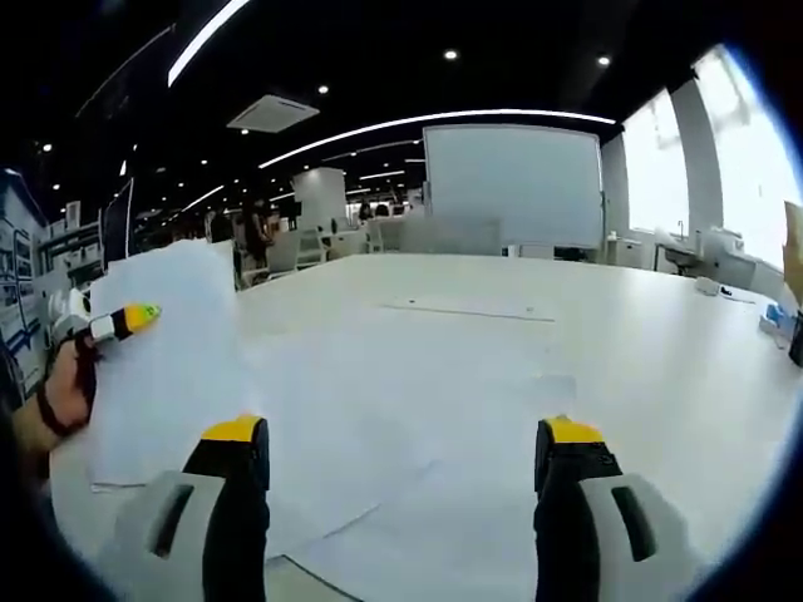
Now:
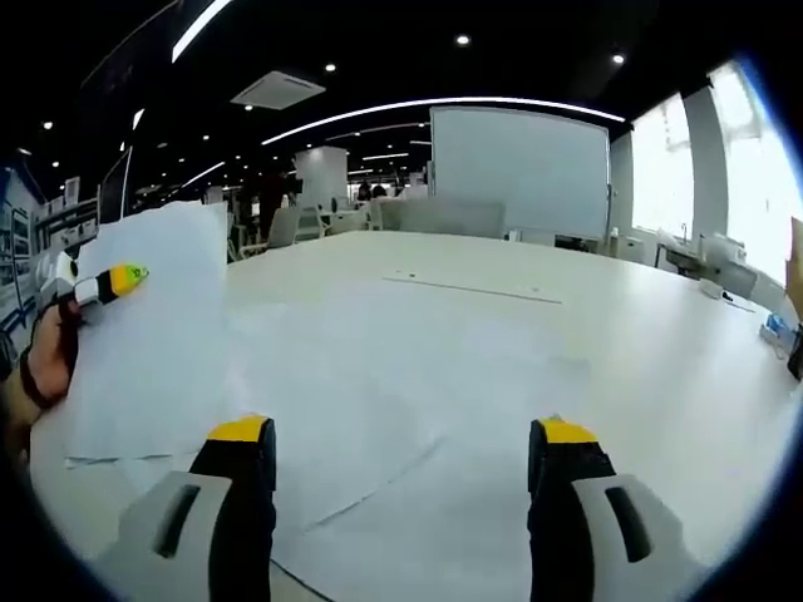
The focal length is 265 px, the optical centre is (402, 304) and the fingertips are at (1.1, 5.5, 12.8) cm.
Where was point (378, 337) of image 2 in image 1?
[380, 365]
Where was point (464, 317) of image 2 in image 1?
[463, 341]
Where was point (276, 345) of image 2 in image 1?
[286, 376]
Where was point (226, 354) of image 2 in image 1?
[236, 384]
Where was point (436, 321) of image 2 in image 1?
[435, 347]
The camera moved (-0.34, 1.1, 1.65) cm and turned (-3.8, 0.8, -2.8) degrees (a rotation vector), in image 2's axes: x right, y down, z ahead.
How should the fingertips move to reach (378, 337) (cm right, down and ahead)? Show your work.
Same point in image 1: (380, 365)
Lens distortion: small
Without the rotation = (380, 365) rotated by (3.8, -0.8, 2.8) degrees = (374, 346)
Parallax in y = 346 - 337 = 9 px, too small to triangulate
Estimated depth: about 25.1 cm
Right of the camera = (x - centre x) * depth / focal length = (378 - 402) * 25.1 / 265 = -2.3 cm
Down from the camera = (y - centre y) * depth / focal length = (337 - 304) * 25.1 / 265 = 3.1 cm
Offset = (right, down, depth) - fingertips = (-2.3, 3.1, 25.1) - (1.1, 5.5, 12.8) = (-3.4, -2.4, 12.3) cm
Between the fingers? no
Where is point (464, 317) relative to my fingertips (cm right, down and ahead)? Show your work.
Same point in image 1: (463, 341)
Lens distortion: small
Without the rotation = (463, 341) rotated by (3.8, -0.8, 2.8) degrees = (457, 326)
Parallax in y = 326 - 317 = 9 px, too small to triangulate
Estimated depth: about 29.2 cm
Right of the camera: about 7.1 cm
Down from the camera: about 1.5 cm
Offset = (right, down, depth) - fingertips = (7.1, 1.5, 29.2) - (1.1, 5.5, 12.8) = (6.0, -4.0, 16.4) cm
Between the fingers? no
